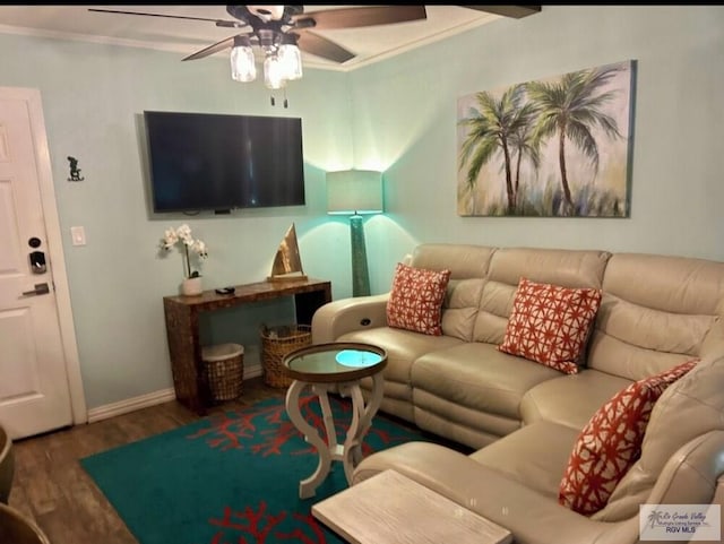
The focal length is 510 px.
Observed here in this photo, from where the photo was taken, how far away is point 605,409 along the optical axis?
4.54ft

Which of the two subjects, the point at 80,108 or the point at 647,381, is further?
the point at 80,108

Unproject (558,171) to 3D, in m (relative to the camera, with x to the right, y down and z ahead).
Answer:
(1.15, -0.59, 3.00)

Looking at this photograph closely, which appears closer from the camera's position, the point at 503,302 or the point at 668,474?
the point at 668,474

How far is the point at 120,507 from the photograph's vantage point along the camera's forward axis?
234 centimetres

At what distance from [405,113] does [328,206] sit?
3.03 ft

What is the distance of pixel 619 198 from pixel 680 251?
1.33 feet

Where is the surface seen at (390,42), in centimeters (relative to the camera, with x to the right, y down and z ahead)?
(21, -164, 365)

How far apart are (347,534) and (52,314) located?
107 inches

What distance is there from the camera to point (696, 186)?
2480mm

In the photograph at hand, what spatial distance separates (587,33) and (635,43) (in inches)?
10.9

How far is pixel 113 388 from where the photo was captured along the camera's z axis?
3410 millimetres

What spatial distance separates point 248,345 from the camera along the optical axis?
3.98 m

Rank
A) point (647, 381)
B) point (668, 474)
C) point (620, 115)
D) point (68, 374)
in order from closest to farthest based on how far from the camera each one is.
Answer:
point (668, 474) < point (647, 381) < point (620, 115) < point (68, 374)

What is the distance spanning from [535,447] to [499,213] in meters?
1.83

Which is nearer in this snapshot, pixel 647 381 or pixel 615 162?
pixel 647 381

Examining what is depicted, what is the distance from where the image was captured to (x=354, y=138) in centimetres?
440

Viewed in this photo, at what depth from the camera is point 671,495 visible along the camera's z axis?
1009mm

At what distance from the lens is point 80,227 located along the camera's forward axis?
10.4ft

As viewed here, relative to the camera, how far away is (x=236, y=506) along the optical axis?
229cm

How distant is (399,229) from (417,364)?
5.20 feet

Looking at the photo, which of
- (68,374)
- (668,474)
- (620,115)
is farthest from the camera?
(68,374)

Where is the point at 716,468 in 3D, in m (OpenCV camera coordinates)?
(0.69, 0.38, 0.99)
